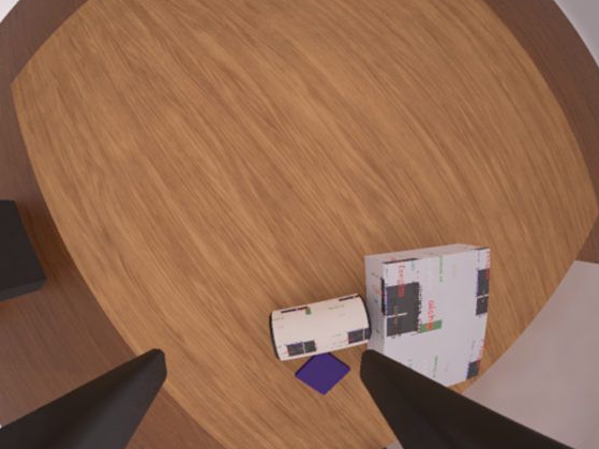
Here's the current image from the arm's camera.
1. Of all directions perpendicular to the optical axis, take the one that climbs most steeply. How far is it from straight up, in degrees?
87
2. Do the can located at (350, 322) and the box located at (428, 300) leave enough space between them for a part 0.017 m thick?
no
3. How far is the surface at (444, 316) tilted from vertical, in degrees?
90
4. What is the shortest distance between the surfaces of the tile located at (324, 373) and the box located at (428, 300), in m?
0.028
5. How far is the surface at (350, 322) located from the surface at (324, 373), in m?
0.119
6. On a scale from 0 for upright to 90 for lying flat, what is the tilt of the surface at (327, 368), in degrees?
90
